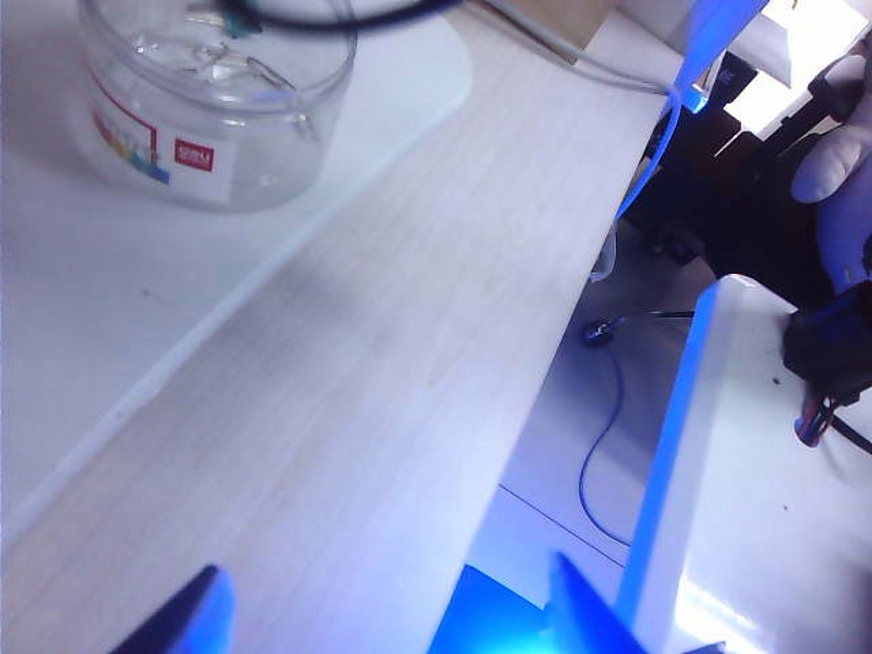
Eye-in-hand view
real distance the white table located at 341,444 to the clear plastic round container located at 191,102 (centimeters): 16.3
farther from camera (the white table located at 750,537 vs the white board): white table
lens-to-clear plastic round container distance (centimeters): 21.3
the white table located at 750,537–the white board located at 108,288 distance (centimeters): 35.2
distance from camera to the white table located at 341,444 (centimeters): 29.9
